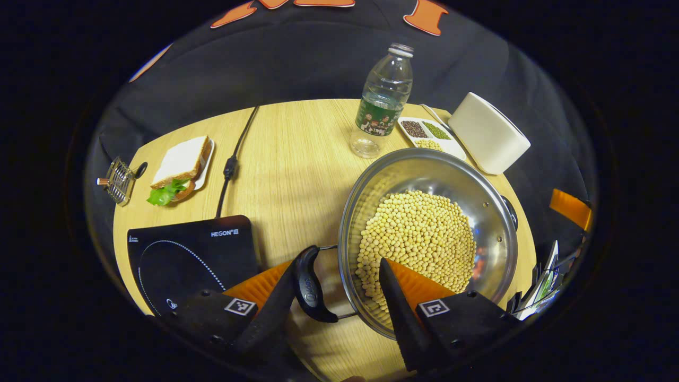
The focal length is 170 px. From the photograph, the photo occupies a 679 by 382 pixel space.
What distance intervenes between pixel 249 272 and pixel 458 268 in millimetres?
249

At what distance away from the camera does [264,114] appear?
32.7 cm

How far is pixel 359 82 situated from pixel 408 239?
1.538ft

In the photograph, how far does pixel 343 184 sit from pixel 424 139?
0.678 feet

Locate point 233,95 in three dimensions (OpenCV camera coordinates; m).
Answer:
(-0.278, -0.291, 0.306)

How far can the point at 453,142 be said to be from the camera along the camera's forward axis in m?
0.313

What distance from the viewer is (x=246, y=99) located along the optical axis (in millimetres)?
335

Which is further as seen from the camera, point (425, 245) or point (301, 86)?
point (301, 86)

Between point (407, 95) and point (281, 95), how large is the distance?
0.351m

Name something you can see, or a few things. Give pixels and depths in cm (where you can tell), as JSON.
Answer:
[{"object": "plate", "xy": [202, 175], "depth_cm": 20.0}, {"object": "small wire rack", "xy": [119, 180]}, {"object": "steel pot", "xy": [493, 212]}, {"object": "black induction cooktop", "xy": [180, 260]}, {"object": "water bottle", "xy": [384, 101]}, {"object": "wooden table", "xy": [286, 154], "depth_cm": 26.0}]

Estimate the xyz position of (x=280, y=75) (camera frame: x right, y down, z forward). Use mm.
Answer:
(-148, -335, 307)

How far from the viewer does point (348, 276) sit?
0.109 metres

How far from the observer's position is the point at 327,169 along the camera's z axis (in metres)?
0.251

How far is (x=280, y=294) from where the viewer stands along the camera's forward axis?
0.088 metres

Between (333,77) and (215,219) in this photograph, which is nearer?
(215,219)

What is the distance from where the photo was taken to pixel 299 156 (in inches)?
10.22

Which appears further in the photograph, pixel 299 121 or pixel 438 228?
pixel 299 121

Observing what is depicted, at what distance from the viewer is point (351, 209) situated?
0.140 metres
